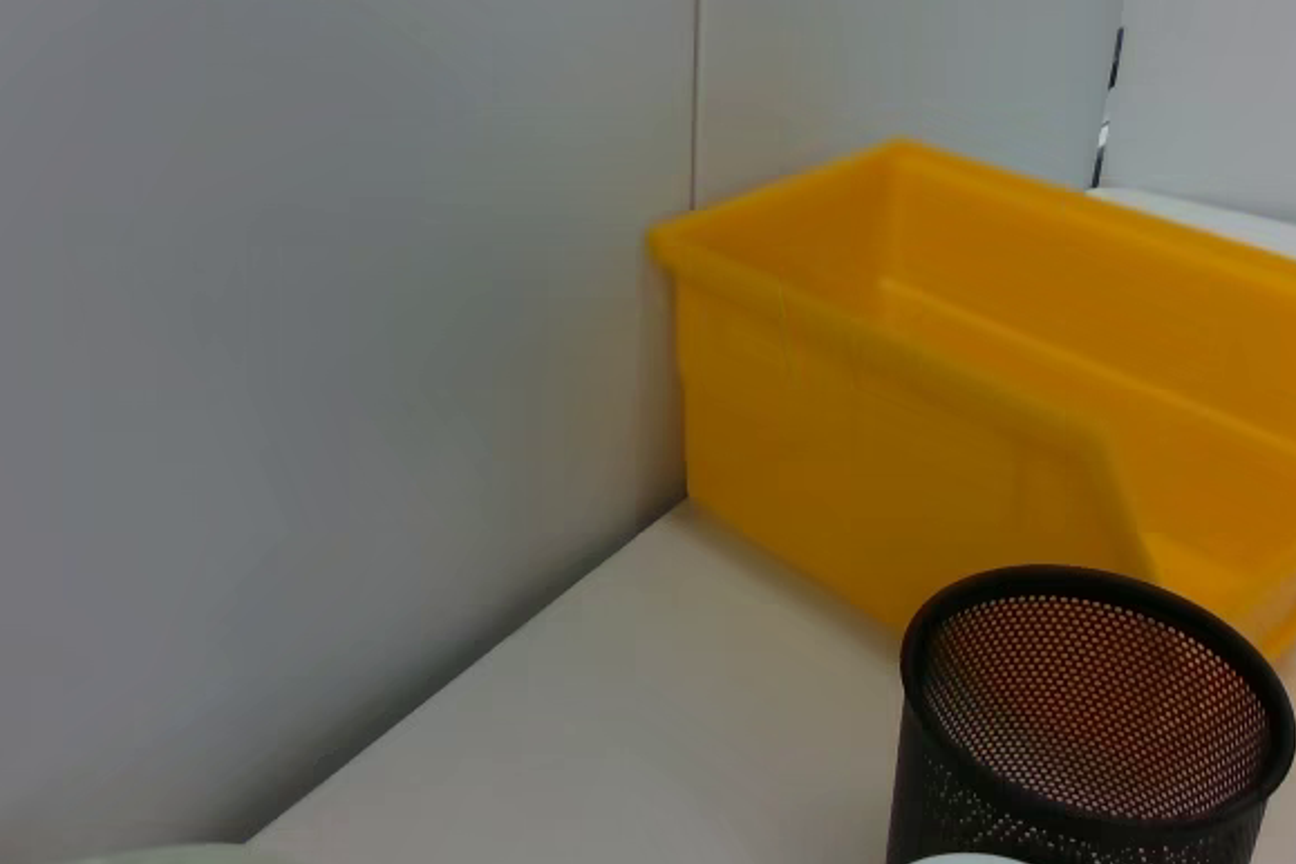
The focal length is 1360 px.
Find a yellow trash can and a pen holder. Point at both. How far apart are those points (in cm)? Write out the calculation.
Yellow trash can: at (997, 424), depth: about 39.4 cm
Pen holder: at (1095, 735), depth: about 35.2 cm
Offset in the image plane: about 7.9 cm
Depth offset = 39.4 - 35.2 = 4.2 cm
Straight-line distance = sqrt(offset in the image plane^2 + depth offset^2) = sqrt(7.9^2 + 4.2^2) = 8.9 cm
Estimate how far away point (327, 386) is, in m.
0.388
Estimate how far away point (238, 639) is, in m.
0.392
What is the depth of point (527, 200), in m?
0.431
